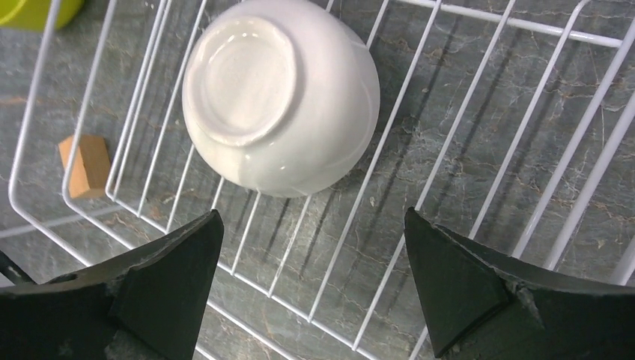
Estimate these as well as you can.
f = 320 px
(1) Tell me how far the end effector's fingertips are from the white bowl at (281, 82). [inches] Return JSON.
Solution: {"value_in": 2.4}
